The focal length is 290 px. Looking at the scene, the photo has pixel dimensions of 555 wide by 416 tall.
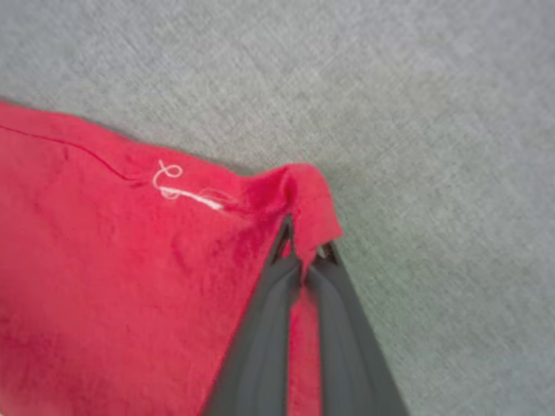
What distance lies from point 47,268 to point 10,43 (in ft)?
0.309

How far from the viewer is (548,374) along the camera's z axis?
4.89 inches

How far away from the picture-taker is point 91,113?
0.388 feet

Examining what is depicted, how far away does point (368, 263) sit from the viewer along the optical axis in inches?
4.69

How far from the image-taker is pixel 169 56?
114mm

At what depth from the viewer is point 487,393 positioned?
126 millimetres

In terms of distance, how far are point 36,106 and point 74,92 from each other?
0.018m

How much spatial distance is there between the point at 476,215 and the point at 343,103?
2.93 inches

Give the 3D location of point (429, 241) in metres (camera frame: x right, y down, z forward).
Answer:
(0.065, 0.014, 0.117)

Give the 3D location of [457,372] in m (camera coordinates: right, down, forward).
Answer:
(0.084, 0.077, 0.125)

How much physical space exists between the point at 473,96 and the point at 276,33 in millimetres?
85

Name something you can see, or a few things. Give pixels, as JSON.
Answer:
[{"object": "loose white thread", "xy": [211, 203]}]

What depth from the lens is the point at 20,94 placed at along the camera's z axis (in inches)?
4.70

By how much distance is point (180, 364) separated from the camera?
0.127 metres

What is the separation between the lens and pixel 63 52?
116mm
